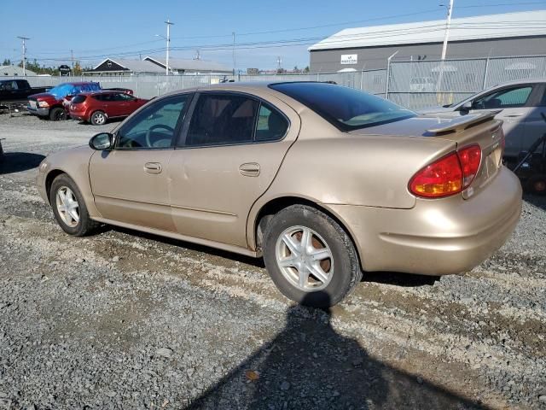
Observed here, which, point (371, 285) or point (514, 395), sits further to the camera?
point (371, 285)

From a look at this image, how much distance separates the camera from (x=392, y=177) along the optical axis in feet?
8.95

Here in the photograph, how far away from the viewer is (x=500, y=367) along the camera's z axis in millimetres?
2562

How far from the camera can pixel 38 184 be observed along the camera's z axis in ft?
17.1

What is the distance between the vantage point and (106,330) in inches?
122

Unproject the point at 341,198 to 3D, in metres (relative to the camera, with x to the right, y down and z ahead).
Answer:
(0.45, -0.04, 2.92)

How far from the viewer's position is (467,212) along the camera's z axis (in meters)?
2.74

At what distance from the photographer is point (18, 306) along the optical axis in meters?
3.47

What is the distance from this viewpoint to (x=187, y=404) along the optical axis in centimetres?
237

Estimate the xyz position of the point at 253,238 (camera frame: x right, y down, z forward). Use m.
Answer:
(-0.15, 0.26, 3.50)

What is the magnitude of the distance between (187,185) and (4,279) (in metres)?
1.84

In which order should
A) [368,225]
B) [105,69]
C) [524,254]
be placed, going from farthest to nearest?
[105,69]
[524,254]
[368,225]

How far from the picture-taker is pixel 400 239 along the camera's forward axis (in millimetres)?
2787

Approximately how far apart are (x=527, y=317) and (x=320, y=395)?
165cm

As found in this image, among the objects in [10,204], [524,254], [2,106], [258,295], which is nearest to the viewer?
[258,295]

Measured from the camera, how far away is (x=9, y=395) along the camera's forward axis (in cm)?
245

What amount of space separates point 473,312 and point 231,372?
5.77 feet

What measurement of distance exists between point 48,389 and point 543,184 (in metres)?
6.28

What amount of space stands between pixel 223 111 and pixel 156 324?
1.73m

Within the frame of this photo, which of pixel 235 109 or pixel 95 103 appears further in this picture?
pixel 95 103

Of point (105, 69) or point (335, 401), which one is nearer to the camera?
point (335, 401)

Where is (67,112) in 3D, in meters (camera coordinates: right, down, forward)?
(-10.34, -4.66, 22.73)

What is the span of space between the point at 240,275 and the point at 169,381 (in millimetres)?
1448
